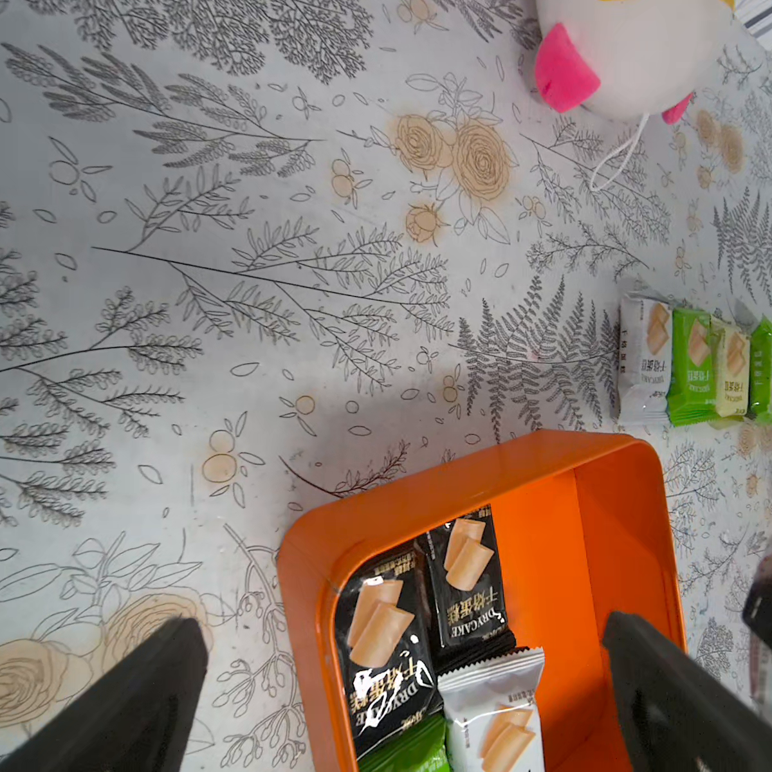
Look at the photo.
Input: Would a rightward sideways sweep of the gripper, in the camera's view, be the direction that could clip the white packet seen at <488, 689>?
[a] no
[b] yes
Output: b
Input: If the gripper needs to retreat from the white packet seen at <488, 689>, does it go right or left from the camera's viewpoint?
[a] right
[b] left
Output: b
